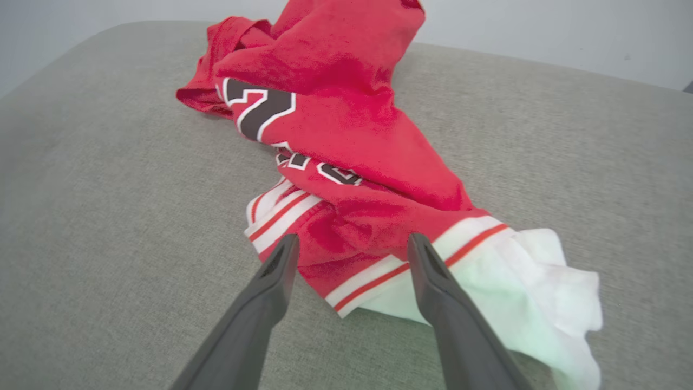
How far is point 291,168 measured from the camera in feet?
0.555

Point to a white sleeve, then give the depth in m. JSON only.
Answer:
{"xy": [541, 282], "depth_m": 0.138}

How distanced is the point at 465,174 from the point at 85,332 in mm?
297

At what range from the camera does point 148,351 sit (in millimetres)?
168

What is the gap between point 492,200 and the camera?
0.617 feet

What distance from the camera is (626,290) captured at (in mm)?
153

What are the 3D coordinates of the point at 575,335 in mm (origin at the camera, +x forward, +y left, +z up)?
(124, -109, -57)

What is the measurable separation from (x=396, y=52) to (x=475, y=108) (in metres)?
0.086

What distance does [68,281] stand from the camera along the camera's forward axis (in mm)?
196

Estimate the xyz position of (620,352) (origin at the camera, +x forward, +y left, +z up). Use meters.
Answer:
(0.139, -0.150, -0.075)

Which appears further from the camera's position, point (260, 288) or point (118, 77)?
point (118, 77)

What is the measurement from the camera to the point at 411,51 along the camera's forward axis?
0.311 meters

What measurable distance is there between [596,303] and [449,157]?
0.129 meters

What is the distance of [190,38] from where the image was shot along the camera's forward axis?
1.226ft

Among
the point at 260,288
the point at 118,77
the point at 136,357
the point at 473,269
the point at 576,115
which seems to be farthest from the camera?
the point at 118,77

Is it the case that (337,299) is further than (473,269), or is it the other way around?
(337,299)

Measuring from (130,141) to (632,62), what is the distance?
69.3 centimetres

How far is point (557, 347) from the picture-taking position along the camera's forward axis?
0.120 meters
